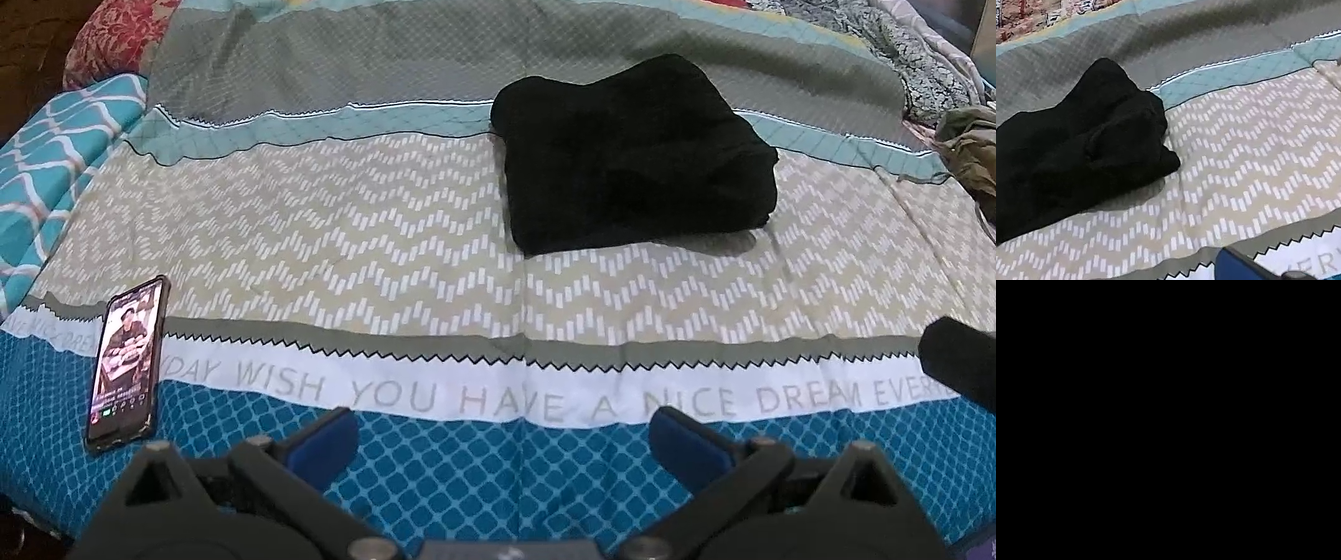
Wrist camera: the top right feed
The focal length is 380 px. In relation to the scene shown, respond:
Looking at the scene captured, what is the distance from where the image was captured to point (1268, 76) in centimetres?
53.8

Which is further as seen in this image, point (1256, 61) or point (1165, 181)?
point (1256, 61)

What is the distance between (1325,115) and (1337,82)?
74mm

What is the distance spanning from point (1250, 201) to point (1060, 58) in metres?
0.52

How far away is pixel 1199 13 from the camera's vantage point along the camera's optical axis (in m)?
0.70

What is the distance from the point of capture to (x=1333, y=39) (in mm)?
582

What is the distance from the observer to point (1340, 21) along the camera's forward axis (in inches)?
24.94

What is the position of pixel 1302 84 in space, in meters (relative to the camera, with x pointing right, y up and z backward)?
(0.184, 0.076, -0.493)

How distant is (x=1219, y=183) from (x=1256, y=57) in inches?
11.80

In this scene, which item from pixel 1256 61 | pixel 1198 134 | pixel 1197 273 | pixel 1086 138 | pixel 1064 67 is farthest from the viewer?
pixel 1064 67

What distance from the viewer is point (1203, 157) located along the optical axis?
415mm

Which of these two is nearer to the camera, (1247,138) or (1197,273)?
(1197,273)

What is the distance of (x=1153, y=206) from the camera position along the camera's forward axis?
373mm

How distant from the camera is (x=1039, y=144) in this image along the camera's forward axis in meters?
0.46

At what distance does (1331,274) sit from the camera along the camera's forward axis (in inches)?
9.78

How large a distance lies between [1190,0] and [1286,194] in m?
0.51

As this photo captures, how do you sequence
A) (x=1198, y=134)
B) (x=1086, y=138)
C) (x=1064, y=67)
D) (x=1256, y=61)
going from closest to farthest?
1. (x=1086, y=138)
2. (x=1198, y=134)
3. (x=1256, y=61)
4. (x=1064, y=67)

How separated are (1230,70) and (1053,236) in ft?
1.18

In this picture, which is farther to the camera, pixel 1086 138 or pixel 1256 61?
pixel 1256 61

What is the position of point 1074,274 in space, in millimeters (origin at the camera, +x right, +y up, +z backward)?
(-81, -119, -317)

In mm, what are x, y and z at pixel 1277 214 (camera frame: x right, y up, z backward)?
(95, -61, -313)

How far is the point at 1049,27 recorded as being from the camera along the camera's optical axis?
0.77 m

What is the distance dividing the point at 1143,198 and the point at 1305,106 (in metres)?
0.23
